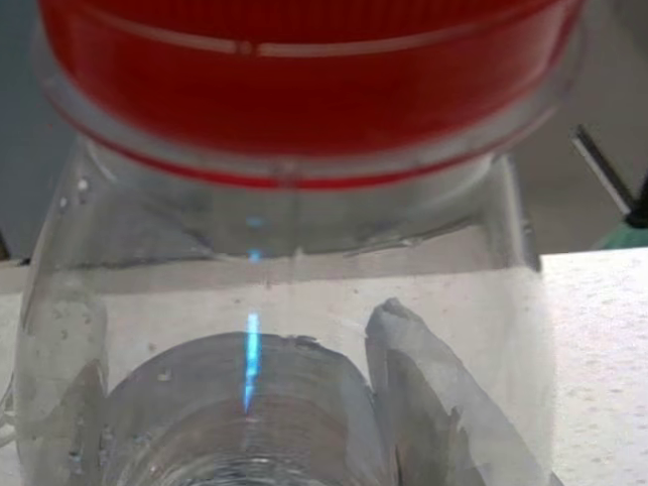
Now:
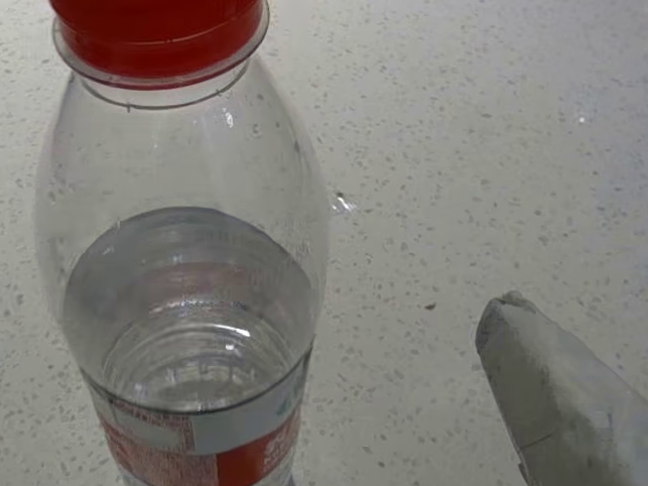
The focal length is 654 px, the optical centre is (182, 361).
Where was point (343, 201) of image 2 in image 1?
out of view
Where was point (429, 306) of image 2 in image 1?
out of view
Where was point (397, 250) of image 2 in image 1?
out of view
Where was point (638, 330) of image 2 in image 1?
out of view
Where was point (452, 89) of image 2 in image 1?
out of view
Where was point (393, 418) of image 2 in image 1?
out of view
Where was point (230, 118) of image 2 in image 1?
moved
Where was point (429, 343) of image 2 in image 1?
out of view
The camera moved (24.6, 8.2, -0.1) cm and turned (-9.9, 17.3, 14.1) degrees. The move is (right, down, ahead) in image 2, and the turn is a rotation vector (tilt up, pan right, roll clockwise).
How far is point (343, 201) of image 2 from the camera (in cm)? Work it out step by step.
In image 1: out of view, so can't triangulate
Depth by eye ≈ 33.0 cm
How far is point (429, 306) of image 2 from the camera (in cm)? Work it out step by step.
In image 1: out of view, so can't triangulate
Depth by eye ≈ 29.4 cm
